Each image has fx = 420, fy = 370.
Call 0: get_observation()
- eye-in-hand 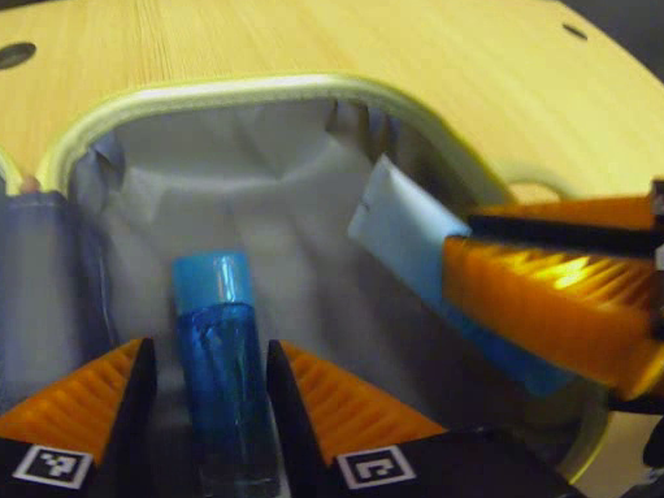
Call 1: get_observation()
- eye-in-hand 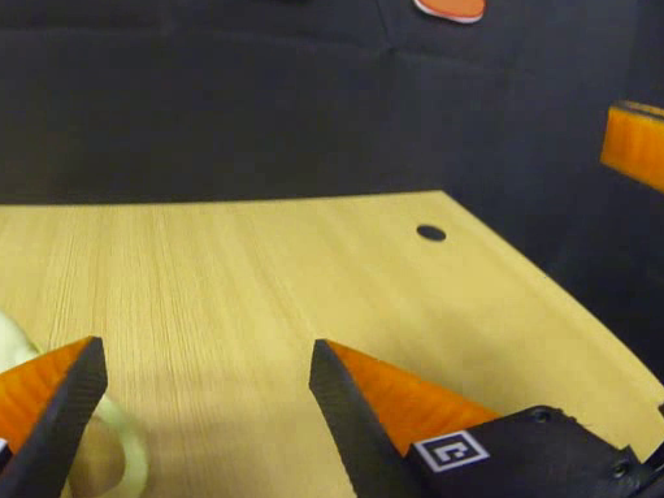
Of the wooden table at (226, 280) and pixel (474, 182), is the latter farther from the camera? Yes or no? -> Yes
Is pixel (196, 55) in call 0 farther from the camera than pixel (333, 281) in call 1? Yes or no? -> No
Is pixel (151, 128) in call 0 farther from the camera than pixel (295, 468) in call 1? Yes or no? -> No
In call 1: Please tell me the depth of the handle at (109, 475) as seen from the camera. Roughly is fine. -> 0.27 m
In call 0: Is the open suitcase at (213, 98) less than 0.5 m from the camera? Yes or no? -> Yes
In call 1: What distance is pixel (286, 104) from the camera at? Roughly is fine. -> 0.57 m
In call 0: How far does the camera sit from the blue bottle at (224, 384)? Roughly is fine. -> 0.15 m
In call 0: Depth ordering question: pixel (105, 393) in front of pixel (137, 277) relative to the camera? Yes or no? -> Yes
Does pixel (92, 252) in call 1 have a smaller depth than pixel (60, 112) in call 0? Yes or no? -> No
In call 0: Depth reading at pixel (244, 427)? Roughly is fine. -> 0.15 m
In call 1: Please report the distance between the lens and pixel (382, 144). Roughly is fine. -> 0.69 m
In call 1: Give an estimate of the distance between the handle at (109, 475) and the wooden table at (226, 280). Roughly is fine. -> 0.32 m
